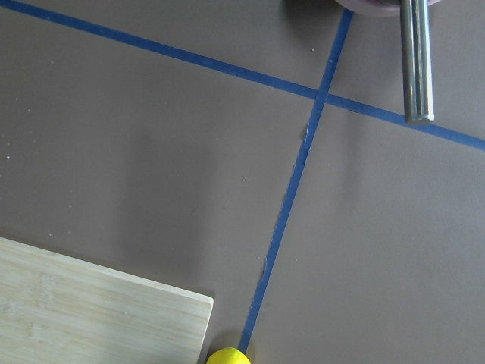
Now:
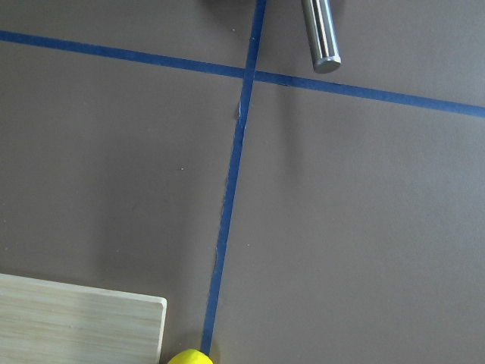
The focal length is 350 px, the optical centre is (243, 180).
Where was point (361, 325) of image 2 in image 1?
[390, 347]
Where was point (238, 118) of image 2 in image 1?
[304, 138]
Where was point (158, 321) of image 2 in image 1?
[205, 318]
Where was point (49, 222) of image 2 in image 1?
[112, 214]
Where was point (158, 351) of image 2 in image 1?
[200, 345]
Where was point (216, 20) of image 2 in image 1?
[296, 38]
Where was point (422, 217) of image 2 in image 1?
[466, 256]
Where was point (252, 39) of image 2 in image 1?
[330, 61]
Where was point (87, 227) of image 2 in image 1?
[147, 223]
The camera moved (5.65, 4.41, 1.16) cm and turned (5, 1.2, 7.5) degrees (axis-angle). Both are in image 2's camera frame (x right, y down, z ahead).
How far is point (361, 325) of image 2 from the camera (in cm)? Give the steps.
Same point in image 1: (390, 347)
Lens distortion: small
Corrected for the turn = (390, 347) rotated by (-5, -1.2, -7.5) degrees = (411, 363)
Disparity in x = 411 − 361 = 50 px
Pixels from centre = 411 − 243 = 168 px
Depth = (focal length × move right − pixels from centre × move ahead) / disparity = (350 × 5.65 − 168 × 1.16) / 50 = (1977.5 − 194.88) / 50 = 1782.62 / 50 = 35.7 cm
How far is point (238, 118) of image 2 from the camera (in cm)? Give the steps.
Same point in image 1: (304, 138)
Lens distortion: small
Corrected for the turn = (304, 138) rotated by (-5, -1.2, -7.5) degrees = (292, 162)
Disparity in x = 292 − 238 = 54 px
Pixels from centre = 292 − 243 = 49 px
Depth = (focal length × move right − pixels from centre × move ahead) / disparity = (350 × 5.65 − 49 × 1.16) / 54 = (1977.5 − 56.84) / 54 = 1920.66 / 54 = 35.6 cm
